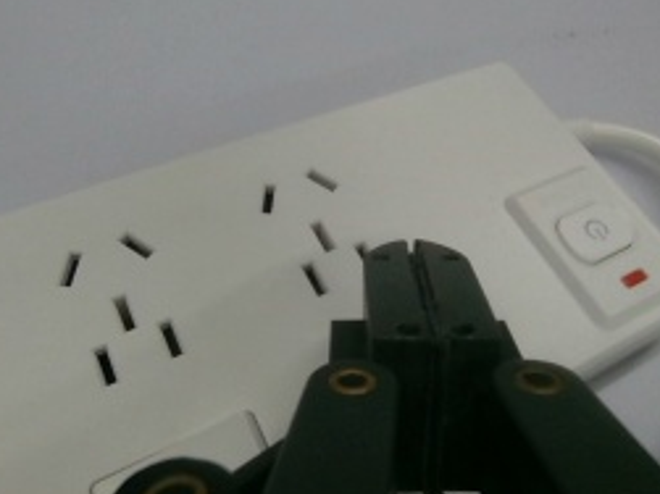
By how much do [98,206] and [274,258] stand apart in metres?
0.04

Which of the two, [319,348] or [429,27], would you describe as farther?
[429,27]

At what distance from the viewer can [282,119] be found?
0.18m

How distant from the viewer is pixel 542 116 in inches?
6.07

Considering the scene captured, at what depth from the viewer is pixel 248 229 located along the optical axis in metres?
0.13

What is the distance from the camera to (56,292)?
0.382 ft

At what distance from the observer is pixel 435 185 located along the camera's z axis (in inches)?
5.46

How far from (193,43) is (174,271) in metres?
0.11

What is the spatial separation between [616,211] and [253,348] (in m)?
0.09

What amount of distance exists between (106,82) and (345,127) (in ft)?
0.28

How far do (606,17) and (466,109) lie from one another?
11.2 cm

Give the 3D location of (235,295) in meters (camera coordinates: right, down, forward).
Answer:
(-0.019, 0.010, 0.119)

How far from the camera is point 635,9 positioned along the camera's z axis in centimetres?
22.6

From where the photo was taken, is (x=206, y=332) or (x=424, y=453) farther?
(x=206, y=332)

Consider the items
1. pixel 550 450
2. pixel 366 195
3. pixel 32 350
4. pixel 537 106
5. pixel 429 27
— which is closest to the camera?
pixel 550 450

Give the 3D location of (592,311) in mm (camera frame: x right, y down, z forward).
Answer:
(57, 14, 121)

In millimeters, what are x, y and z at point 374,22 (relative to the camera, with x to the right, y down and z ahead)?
(16, -82, 209)

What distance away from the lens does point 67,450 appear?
100 mm

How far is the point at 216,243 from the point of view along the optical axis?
0.13 metres

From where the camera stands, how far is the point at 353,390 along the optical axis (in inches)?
2.82

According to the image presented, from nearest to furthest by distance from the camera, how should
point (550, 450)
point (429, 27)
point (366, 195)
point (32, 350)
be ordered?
1. point (550, 450)
2. point (32, 350)
3. point (366, 195)
4. point (429, 27)

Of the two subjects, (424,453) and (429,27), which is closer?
(424,453)

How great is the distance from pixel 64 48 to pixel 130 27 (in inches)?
0.88
